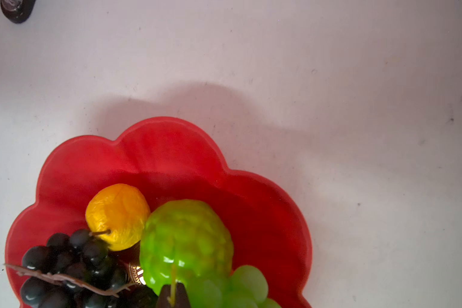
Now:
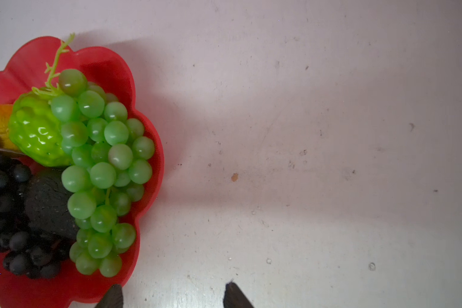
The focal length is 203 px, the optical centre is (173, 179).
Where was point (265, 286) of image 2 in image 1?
out of view
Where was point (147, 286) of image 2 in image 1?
out of view
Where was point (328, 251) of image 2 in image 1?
out of view
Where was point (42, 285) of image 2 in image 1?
out of view
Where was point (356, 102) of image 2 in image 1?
out of view
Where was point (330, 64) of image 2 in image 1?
out of view
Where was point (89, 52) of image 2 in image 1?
[254, 182]
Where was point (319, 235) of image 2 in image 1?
out of view
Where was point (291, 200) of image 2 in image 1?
out of view
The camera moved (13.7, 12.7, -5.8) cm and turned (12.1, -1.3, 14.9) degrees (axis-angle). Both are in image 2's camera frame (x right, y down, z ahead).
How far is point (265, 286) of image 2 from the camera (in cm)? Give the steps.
Match in image 1: out of view, so can't triangulate
Depth by eye ≈ 18.1 cm
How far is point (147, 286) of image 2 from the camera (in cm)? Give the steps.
Match in image 1: out of view, so can't triangulate
Depth by eye ≈ 20.7 cm
